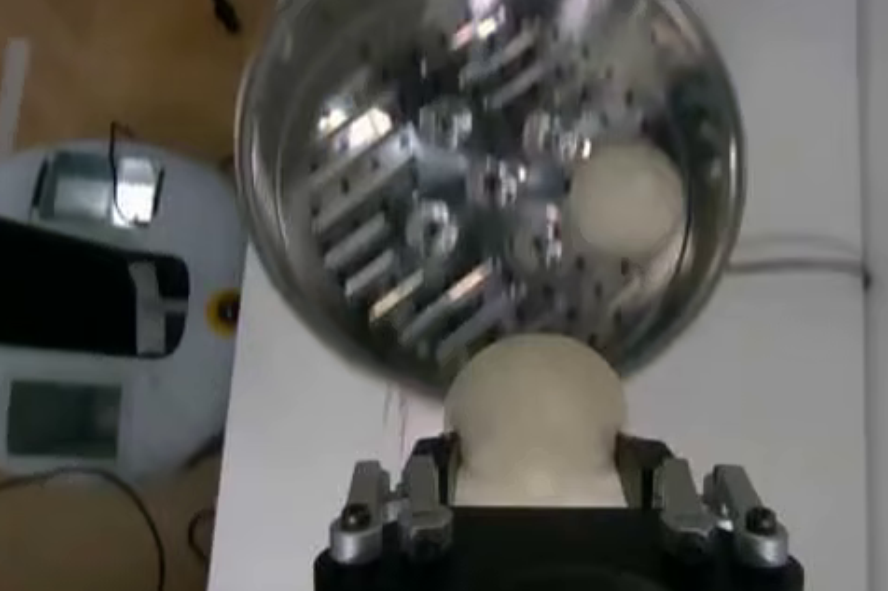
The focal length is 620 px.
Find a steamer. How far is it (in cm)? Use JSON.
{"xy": [306, 73], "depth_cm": 40.6}
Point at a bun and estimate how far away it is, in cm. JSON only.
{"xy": [627, 202], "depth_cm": 39.2}
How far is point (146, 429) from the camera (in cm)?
98.1
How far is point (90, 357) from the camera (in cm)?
97.5
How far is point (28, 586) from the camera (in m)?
1.15
